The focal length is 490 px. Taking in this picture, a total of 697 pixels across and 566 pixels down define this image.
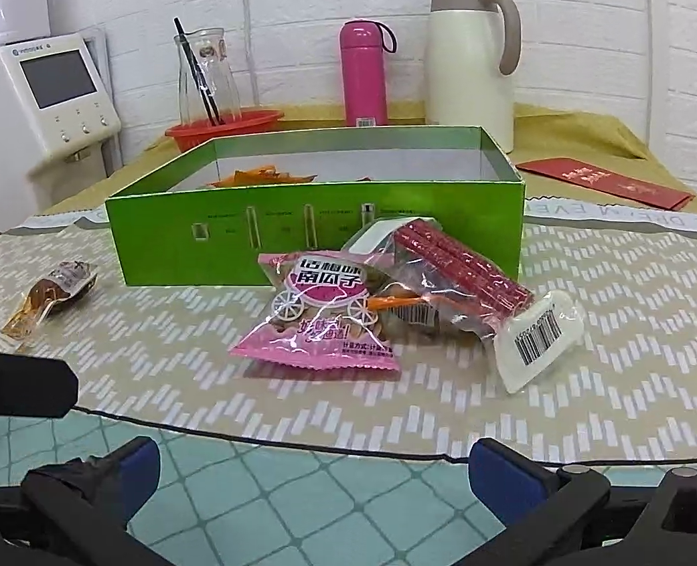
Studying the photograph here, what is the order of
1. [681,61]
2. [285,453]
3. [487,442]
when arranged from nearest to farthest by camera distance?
[487,442], [285,453], [681,61]

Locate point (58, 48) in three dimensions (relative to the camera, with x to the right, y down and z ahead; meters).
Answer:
(-0.501, -0.428, 0.706)

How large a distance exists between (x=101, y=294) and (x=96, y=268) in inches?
0.79

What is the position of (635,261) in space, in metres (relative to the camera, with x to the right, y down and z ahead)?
(0.215, -0.019, 0.331)

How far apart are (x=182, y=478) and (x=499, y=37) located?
2.140 feet

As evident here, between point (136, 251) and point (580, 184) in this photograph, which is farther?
point (580, 184)

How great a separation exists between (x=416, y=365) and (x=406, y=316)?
0.086 ft

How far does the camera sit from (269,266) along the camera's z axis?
274mm

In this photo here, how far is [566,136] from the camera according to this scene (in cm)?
70.7

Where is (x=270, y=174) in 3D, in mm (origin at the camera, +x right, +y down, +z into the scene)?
(-65, -92, 414)

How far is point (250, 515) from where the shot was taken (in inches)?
6.51

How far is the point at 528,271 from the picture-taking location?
0.33 meters

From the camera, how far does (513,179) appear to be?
1.005 ft

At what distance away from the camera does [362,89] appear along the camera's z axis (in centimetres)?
70.2

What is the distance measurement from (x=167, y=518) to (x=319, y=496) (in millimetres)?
58

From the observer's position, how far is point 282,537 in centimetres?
15.6

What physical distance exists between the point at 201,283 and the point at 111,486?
25.7 cm

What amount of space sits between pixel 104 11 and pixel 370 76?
53.9cm

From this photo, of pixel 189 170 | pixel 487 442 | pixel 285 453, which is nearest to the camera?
pixel 487 442

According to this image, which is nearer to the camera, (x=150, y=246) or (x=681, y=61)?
(x=150, y=246)

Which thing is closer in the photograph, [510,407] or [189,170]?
[510,407]

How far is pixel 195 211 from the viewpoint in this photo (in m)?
0.31

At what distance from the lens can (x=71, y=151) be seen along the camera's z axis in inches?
28.59
